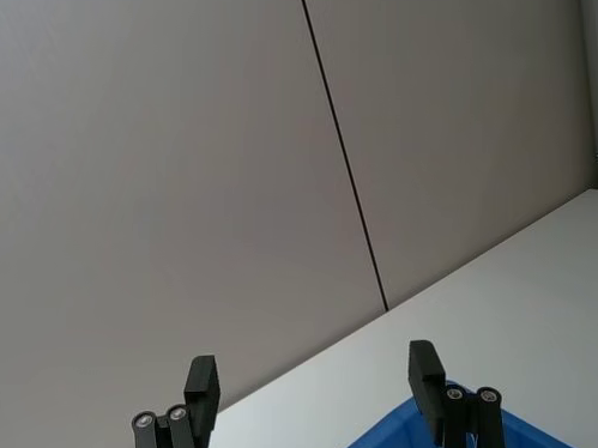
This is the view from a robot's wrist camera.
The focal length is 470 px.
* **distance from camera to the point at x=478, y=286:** 23.3 inches
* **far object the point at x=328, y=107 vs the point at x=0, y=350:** The point at x=328, y=107
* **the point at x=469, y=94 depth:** 24.1 inches
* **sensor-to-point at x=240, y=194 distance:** 19.7 inches
